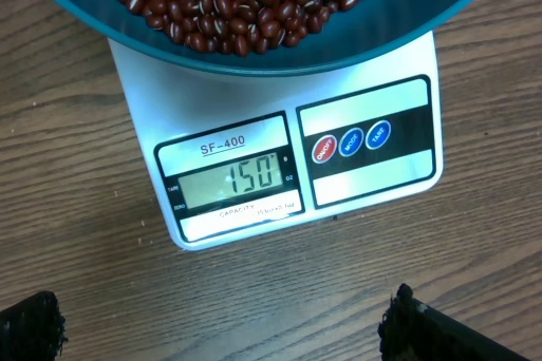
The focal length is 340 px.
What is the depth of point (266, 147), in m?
0.175
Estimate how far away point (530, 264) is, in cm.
21.4
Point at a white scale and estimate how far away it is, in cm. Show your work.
Position in the image: (277, 152)
Edge pixels: (141, 145), (441, 138)
Span in the image = √((441 − 141)² + (145 − 138)²) = 300 px
Real span ≈ 15.5 cm
Depth = focal length × real span ÷ span in the image = 340 × 15.5 ÷ 300 = 17.6 cm
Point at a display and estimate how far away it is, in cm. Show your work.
Position in the image: (248, 175)
Edge pixels: (183, 192), (279, 168)
Span in the image = √((279 − 183)² + (192 − 168)²) = 99 px
Real span ≈ 5.2 cm
Depth = focal length × real span ÷ span in the image = 340 × 5.2 ÷ 99 = 17.9 cm
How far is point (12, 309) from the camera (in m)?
0.079
